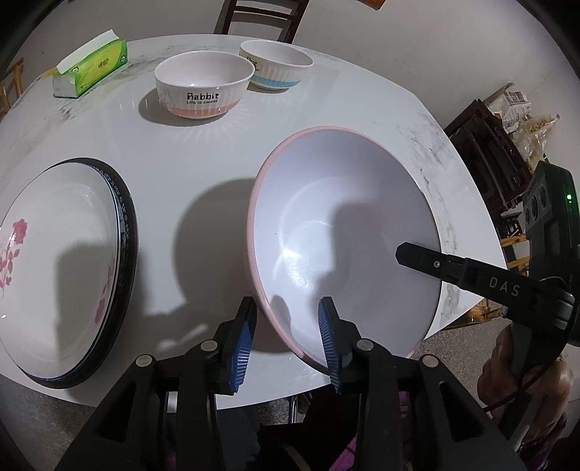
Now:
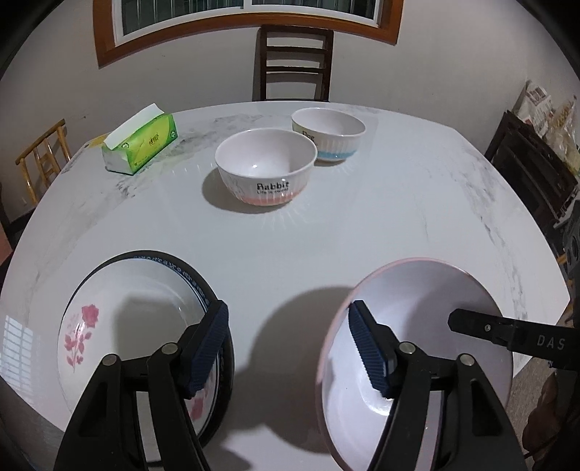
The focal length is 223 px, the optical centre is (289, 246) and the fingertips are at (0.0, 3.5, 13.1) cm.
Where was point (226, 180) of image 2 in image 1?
[160, 91]
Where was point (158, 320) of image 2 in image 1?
[78, 228]
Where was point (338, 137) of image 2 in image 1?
[281, 65]
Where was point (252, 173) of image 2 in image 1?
[185, 85]
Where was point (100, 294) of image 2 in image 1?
[31, 207]
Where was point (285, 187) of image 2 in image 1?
[214, 98]
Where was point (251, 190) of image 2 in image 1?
[181, 99]
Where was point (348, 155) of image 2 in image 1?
[290, 85]
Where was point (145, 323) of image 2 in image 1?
[66, 233]
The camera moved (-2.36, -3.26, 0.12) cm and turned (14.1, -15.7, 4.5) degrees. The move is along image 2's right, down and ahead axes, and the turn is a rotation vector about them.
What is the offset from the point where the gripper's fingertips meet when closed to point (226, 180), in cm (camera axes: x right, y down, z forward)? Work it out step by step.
In image 1: (160, 91)
Lens distortion: too large to triangulate
Estimated depth ≈ 21.8 cm
Right of the camera ≈ -6.5 cm
Down from the camera ≈ -6.9 cm
From the fingertips = (right, down, depth) - fingertips = (-6.5, -6.9, 21.8) - (0.0, 3.5, 13.1) = (-6.5, -10.4, 8.7) cm
Would closing now pinch that exact spot? no
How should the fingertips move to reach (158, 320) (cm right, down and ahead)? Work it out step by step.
In image 1: (78, 228)
Lens distortion: too large to triangulate
Estimated depth ≈ 16.3 cm
Right of the camera ≈ -11.3 cm
Down from the camera ≈ 6.4 cm
From the fingertips = (right, down, depth) - fingertips = (-11.3, 6.4, 16.3) - (0.0, 3.5, 13.1) = (-11.3, 2.9, 3.2) cm
Would closing now pinch that exact spot? no
